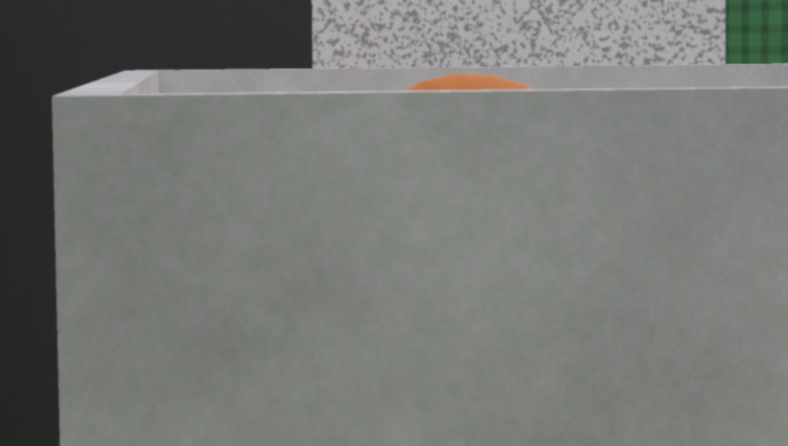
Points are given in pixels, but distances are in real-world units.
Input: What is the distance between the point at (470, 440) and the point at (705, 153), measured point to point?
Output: 2.2 inches
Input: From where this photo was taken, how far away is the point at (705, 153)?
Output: 12.3 inches
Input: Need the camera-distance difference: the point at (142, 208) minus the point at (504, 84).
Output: -5.2 inches
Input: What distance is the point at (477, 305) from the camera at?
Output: 12.2 inches
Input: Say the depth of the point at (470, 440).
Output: 12.3 inches
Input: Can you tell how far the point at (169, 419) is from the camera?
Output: 12.1 inches
